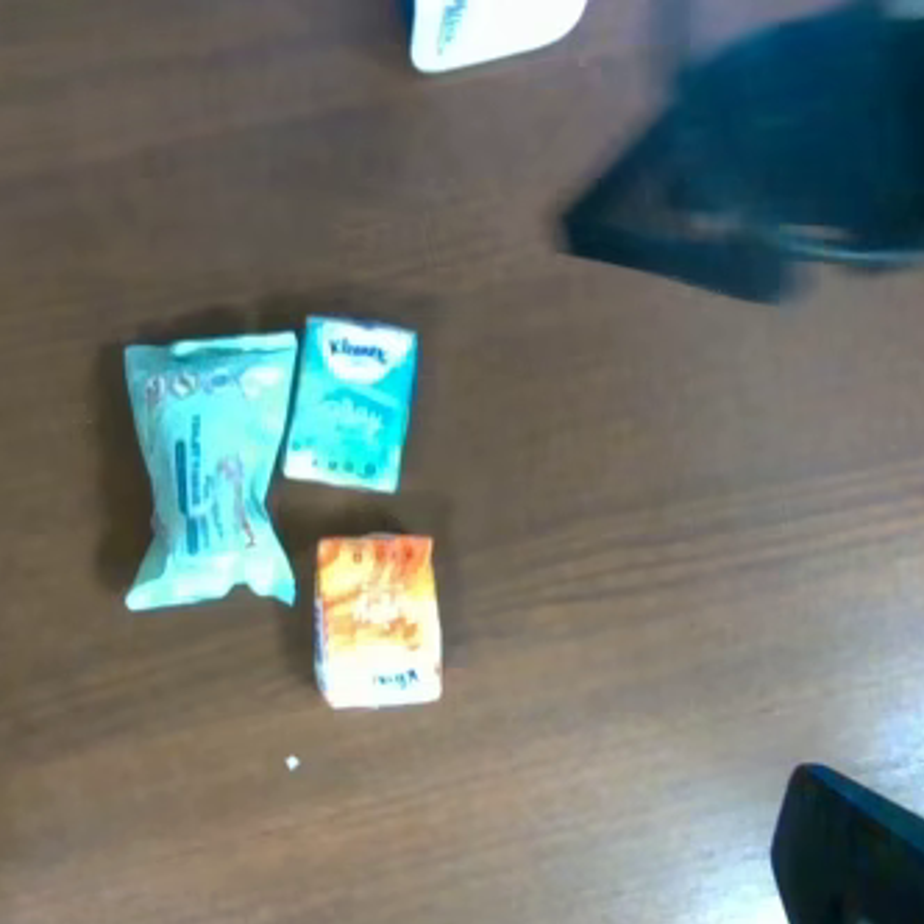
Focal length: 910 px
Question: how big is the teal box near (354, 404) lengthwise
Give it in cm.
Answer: 8 cm

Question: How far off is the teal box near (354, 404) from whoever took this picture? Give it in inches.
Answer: 16 in

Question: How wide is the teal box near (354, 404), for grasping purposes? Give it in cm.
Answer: 5 cm

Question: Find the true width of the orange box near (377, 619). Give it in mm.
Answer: 55 mm

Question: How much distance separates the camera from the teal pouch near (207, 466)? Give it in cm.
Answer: 39 cm

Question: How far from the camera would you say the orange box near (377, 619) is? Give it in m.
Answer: 0.40 m

